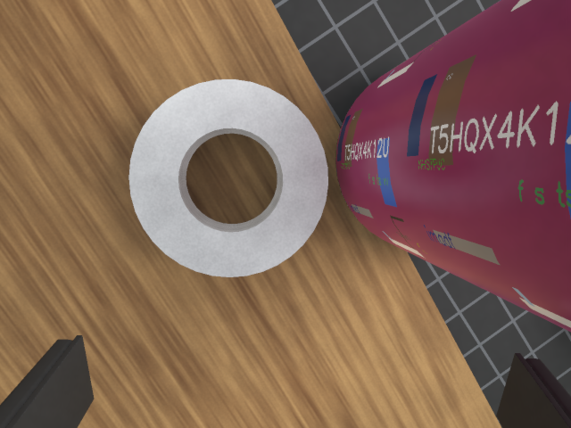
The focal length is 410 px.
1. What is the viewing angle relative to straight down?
9 degrees
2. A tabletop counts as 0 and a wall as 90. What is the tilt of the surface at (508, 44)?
90 degrees
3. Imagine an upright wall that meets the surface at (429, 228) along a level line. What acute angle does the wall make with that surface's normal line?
90 degrees
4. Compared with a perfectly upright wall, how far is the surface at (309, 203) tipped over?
90 degrees
